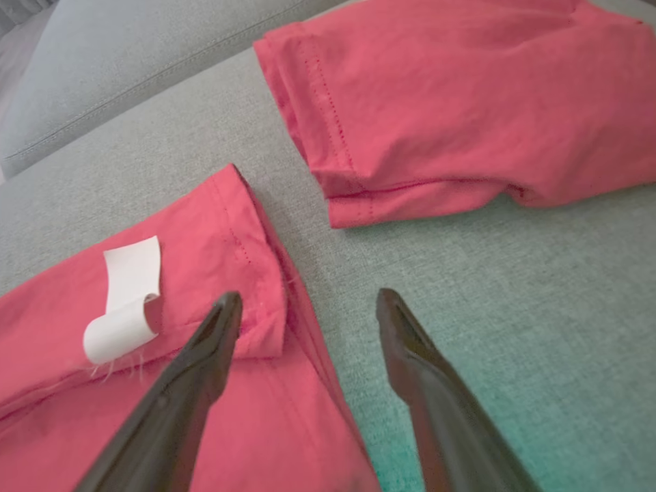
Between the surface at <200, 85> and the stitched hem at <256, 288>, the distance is 22.4cm.
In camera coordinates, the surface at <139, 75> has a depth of 41.2cm.
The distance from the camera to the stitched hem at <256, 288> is 12.7cm.
